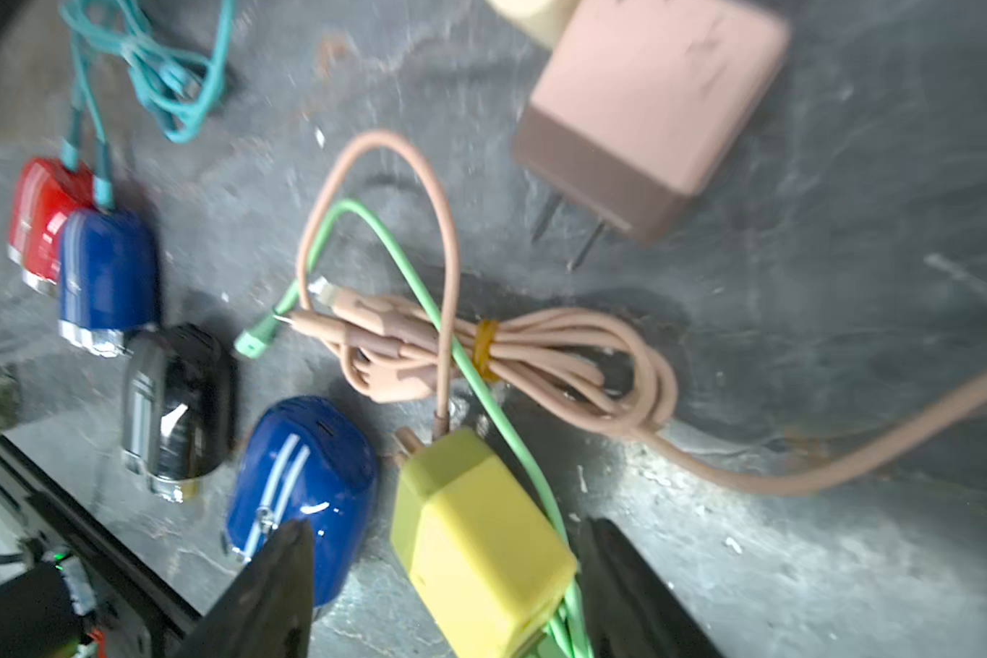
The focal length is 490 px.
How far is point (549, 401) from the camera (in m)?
0.129
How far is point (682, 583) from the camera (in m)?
0.129
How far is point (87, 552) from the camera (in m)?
0.335
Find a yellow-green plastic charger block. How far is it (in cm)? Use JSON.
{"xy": [486, 559], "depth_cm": 11.4}
